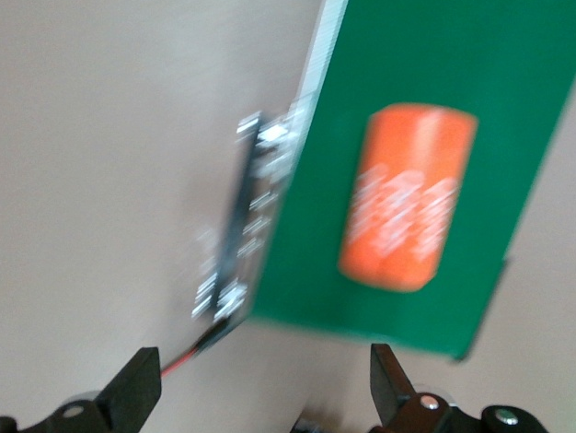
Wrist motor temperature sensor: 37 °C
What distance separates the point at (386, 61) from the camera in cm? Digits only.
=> 18.8
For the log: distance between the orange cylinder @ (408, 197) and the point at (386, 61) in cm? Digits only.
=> 7.3
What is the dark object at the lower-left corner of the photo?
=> A black gripper finger
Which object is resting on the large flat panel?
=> An orange cylinder with white markings is resting on the panel.
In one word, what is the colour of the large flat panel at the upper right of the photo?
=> Green
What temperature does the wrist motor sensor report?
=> 37 °C
